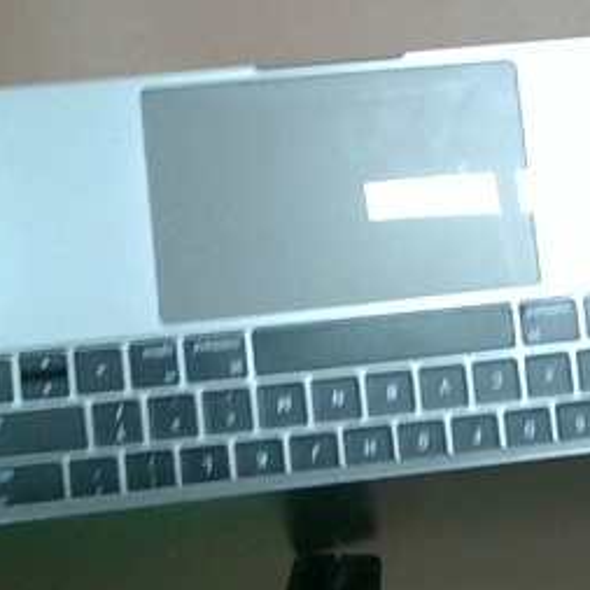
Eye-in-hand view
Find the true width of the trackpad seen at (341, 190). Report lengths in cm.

8.3 cm.

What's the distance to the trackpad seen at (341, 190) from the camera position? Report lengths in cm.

32.3 cm.

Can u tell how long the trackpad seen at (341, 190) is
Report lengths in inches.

5.2 in.

